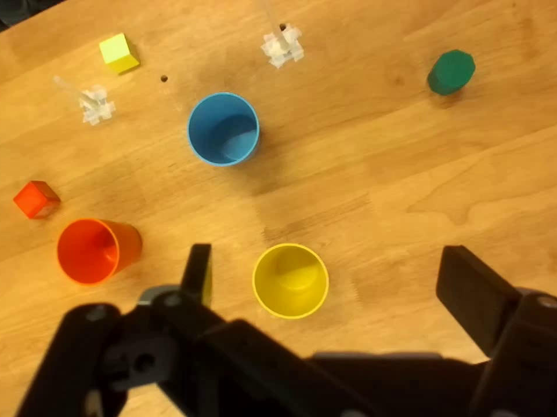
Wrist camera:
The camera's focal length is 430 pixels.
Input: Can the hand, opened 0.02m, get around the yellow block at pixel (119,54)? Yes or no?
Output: No.
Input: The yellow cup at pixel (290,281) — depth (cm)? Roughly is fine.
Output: ~52cm.
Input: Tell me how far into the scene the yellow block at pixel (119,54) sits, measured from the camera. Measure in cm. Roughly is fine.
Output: ~52cm.
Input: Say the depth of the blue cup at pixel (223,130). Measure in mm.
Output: ~524mm.
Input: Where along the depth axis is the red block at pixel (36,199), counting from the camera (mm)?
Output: ~543mm.
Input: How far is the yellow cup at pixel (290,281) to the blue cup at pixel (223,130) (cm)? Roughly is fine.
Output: ~20cm.
